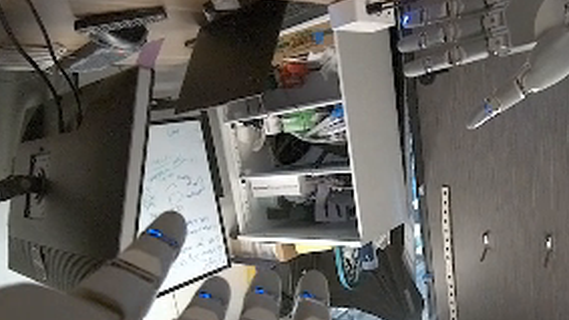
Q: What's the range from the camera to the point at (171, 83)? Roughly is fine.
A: 96 inches
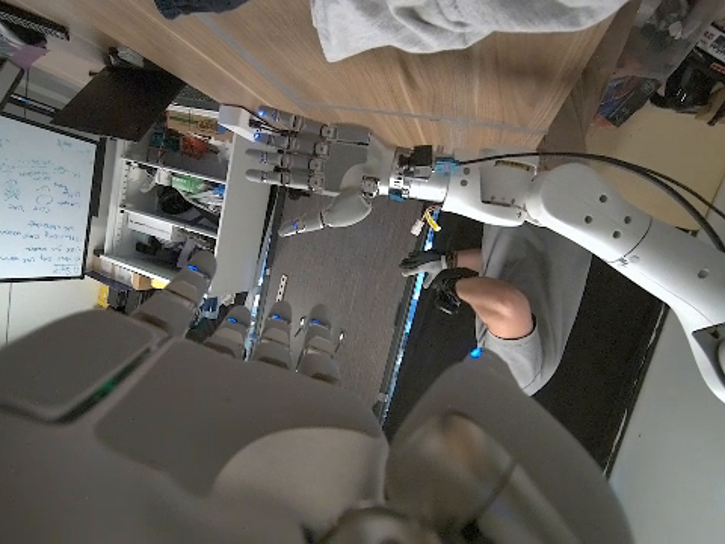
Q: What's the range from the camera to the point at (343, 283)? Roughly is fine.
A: 84 inches
